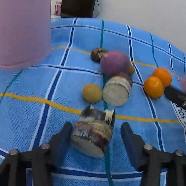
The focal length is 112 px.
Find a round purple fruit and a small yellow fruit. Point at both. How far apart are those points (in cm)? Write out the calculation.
Round purple fruit: at (115, 63), depth: about 15.2 cm
Small yellow fruit: at (92, 93), depth: about 14.0 cm
Difference across the image: about 5.3 cm
Depth difference = 15.2 - 14.0 = 1.2 cm
Total distance = sqrt(difference across the image^2 + depth difference^2) = sqrt(5.3^2 + 1.2^2) = 5.4 cm
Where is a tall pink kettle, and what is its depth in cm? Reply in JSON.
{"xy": [19, 17], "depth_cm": 10.9}
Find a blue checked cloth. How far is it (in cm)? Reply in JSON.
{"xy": [21, 116], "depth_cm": 11.1}
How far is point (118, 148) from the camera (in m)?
0.114
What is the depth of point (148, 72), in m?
0.236
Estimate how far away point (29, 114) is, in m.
0.115
